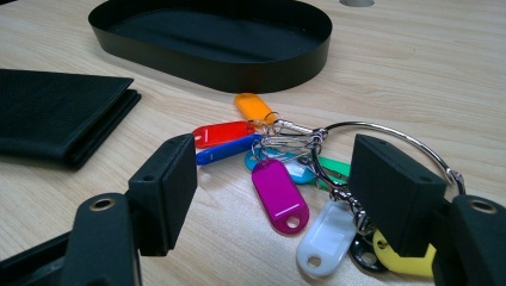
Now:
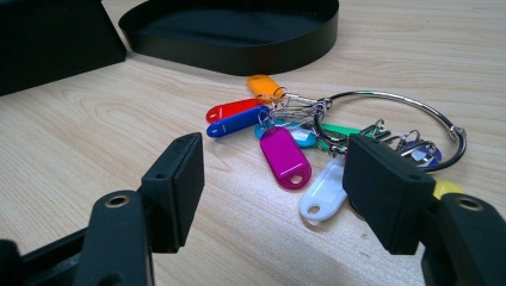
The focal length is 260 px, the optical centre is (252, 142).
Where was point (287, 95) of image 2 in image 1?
[280, 122]
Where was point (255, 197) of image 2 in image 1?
[247, 241]
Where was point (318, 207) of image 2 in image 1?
[318, 259]
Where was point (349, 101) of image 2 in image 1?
[343, 132]
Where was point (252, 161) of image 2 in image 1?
[242, 196]
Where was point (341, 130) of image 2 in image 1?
[339, 166]
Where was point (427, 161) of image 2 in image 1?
hidden
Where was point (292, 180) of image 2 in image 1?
[289, 223]
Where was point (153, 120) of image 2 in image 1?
[127, 138]
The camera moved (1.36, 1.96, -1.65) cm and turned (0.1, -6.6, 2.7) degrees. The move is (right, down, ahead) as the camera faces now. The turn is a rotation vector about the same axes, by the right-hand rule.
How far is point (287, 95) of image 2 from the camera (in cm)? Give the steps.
Same point in image 1: (280, 122)
Lens distortion: small
Without the rotation = (280, 122) rotated by (-0.1, 6.6, -2.7) degrees = (310, 120)
Parallax in y = 120 - 95 = 25 px
Pixels from centre = 120 - 142 = -22 px
Depth = (focal length * move down - pixels from centre * move ahead) / parallax = (260 * 1.96 - (-22) * (-1.65)) / 25 = (509.6 - 36.3) / 25 = 473.3 / 25 = 18.9 cm
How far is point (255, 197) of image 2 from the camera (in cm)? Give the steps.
Same point in image 1: (247, 241)
Lens distortion: small
Without the rotation = (247, 241) rotated by (-0.1, 6.6, -2.7) degrees = (282, 241)
Parallax in y = 241 - 197 = 44 px
Pixels from centre = 241 - 142 = 99 px
Depth = (focal length * move down - pixels from centre * move ahead) / parallax = (260 * 1.96 - 99 * (-1.65)) / 44 = (509.6 - (-163.35)) / 44 = 672.95 / 44 = 15.3 cm
